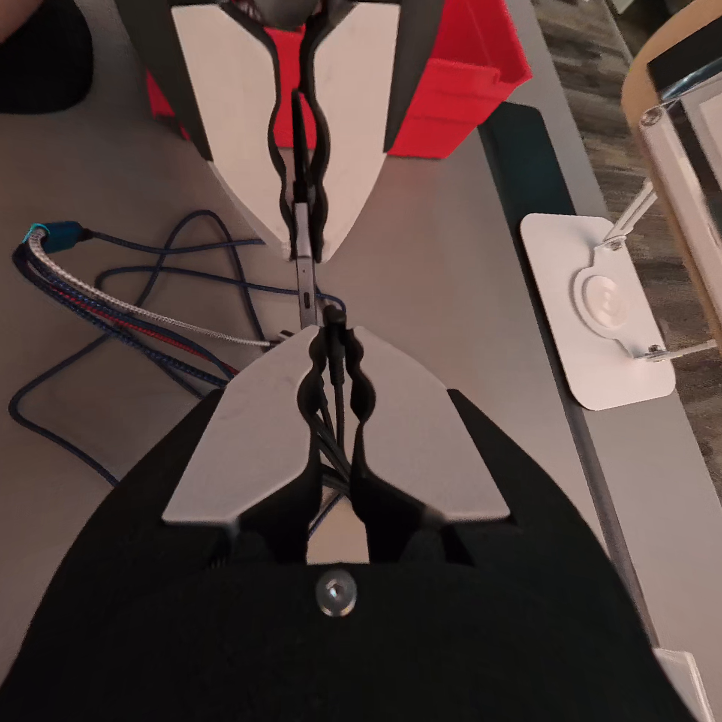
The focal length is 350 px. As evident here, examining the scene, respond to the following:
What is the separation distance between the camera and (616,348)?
399 millimetres

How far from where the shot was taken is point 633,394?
391mm

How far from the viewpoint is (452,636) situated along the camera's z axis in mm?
48

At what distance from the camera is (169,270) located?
24.4 centimetres

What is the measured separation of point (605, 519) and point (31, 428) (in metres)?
0.45

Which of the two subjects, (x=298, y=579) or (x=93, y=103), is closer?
(x=298, y=579)

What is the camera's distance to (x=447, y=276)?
13.49 inches

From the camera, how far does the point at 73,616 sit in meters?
0.05

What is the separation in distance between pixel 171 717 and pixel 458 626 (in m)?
0.04

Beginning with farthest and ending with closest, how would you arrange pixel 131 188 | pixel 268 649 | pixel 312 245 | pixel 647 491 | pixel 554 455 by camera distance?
pixel 647 491 → pixel 554 455 → pixel 131 188 → pixel 312 245 → pixel 268 649

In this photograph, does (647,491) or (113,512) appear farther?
(647,491)

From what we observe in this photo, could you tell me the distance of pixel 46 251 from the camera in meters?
0.15

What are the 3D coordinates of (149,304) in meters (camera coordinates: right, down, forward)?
(-0.153, -0.041, 0.237)

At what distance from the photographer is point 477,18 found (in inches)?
12.54

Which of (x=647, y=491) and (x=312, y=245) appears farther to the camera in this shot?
(x=647, y=491)

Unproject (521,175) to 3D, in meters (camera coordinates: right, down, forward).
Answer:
(0.190, -0.224, 0.420)

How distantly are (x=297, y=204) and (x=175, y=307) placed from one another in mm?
148

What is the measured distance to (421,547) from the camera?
6.0 centimetres

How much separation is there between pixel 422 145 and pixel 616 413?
1.120 ft

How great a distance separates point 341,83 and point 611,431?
1.317 ft

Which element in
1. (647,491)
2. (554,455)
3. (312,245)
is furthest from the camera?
(647,491)

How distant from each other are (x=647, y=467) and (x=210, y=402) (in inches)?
17.61

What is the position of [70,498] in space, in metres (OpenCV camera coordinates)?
(-0.174, 0.081, 0.197)
